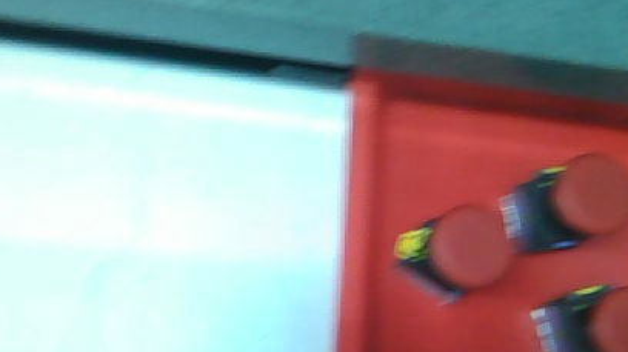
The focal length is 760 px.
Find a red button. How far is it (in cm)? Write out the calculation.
Position in the image: (594, 194)
Edge pixels: (572, 226), (619, 163)
Apparent span = sqrt((619 - 572)^2 + (226 - 163)^2) = 79 px
Real span: about 3.5 cm
Depth = focal length * real span / apparent span = 760 * 3.5 / 79 = 33.7 cm
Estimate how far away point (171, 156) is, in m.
0.400
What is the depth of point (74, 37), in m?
0.401
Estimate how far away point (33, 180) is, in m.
0.389
